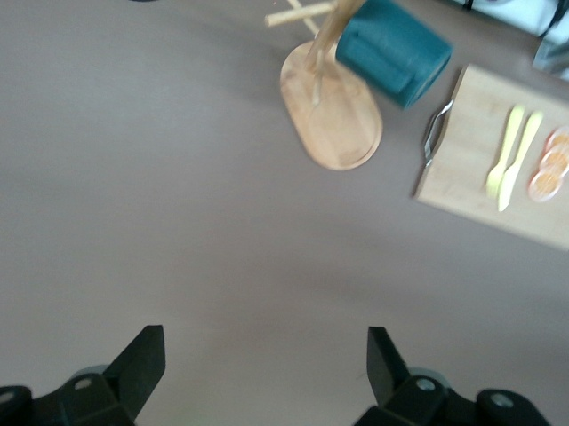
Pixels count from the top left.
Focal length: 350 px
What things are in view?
Blue mug, wooden mug stand, cutting board, yellow fork and knife, orange-and-white round slices, black gripper fingers
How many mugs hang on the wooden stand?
There is one mug hanging on the stand.
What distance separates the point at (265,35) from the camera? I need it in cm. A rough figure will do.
56
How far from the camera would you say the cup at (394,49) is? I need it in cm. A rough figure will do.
33
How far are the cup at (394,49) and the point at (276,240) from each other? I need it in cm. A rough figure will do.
37
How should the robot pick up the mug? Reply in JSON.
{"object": "mug", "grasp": "grip the body or rim gently", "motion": "ease the handle off the peg before moving away", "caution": "avoid tipping the wooden stand"}
